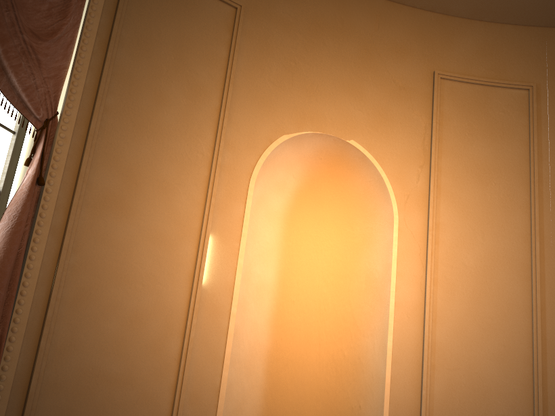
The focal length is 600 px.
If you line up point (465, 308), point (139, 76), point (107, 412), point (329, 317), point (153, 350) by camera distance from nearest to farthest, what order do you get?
point (107, 412)
point (153, 350)
point (139, 76)
point (465, 308)
point (329, 317)

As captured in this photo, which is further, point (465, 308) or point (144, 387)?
point (465, 308)

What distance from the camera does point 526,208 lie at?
3.71m

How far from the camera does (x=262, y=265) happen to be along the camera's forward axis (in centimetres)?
372

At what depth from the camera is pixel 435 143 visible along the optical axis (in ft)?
12.6

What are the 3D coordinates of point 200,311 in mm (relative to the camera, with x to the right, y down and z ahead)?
(-389, 526, 3066)

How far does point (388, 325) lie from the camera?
3.40 m

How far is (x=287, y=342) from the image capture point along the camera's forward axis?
369cm

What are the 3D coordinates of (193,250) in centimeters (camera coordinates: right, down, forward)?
(-43, 22, 313)

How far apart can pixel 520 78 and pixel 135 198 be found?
2711mm

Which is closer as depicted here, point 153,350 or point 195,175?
point 153,350

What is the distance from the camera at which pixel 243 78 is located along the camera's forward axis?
357cm

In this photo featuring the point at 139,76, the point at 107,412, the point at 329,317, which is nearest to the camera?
the point at 107,412

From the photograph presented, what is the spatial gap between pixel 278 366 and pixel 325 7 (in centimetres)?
232

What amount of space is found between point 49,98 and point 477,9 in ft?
9.36

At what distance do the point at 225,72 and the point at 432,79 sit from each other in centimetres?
143

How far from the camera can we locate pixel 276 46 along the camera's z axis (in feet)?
12.3

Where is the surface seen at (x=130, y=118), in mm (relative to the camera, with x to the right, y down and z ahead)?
(-728, -443, 3118)

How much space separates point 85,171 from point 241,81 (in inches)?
43.8

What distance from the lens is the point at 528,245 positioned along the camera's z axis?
363 cm

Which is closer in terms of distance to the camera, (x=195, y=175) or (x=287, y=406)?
(x=195, y=175)

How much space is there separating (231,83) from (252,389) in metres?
1.77

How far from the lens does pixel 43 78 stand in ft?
9.41
